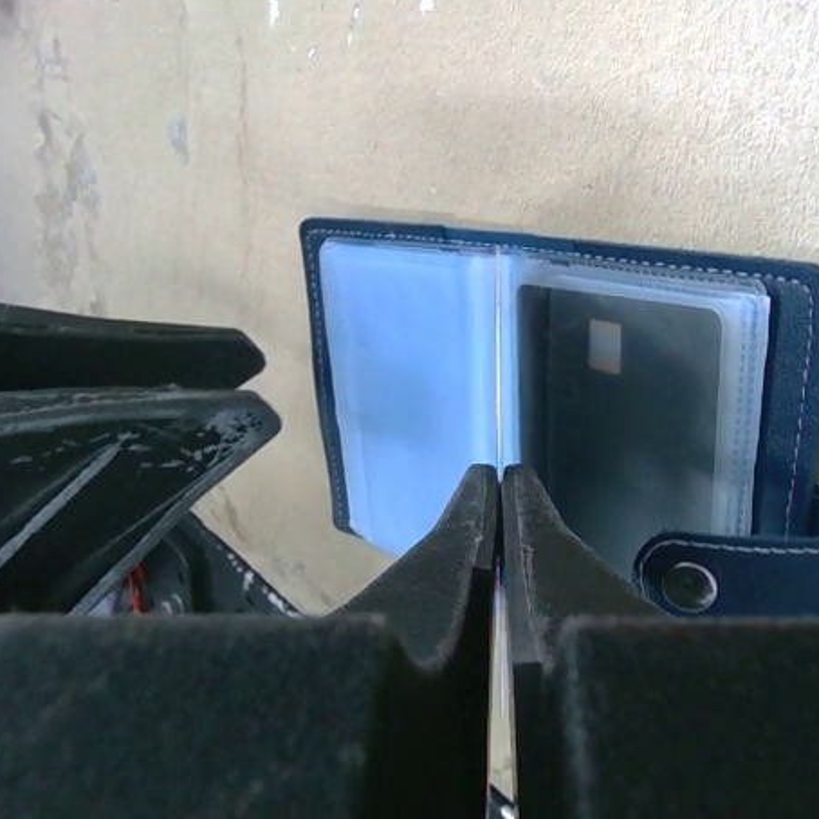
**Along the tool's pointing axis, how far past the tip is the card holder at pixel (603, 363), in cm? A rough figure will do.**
3 cm in the pointing direction.

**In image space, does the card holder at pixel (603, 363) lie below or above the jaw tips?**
In the photo, the card holder at pixel (603, 363) is above the jaw tips.

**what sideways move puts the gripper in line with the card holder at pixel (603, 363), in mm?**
Should be 22 mm to the right.

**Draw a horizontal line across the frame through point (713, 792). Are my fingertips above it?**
Yes.

